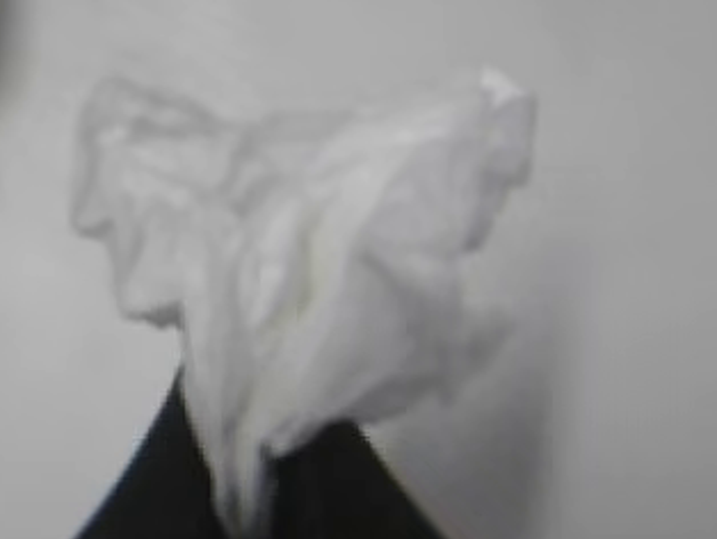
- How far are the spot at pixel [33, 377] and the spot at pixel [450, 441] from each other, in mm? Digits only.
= 82
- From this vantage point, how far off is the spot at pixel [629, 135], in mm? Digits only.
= 221
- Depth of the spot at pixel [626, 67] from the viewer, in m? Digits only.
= 0.222
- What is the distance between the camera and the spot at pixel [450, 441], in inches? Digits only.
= 8.5
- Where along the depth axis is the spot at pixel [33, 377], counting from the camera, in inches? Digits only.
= 8.5
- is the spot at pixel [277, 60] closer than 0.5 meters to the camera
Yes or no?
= Yes.
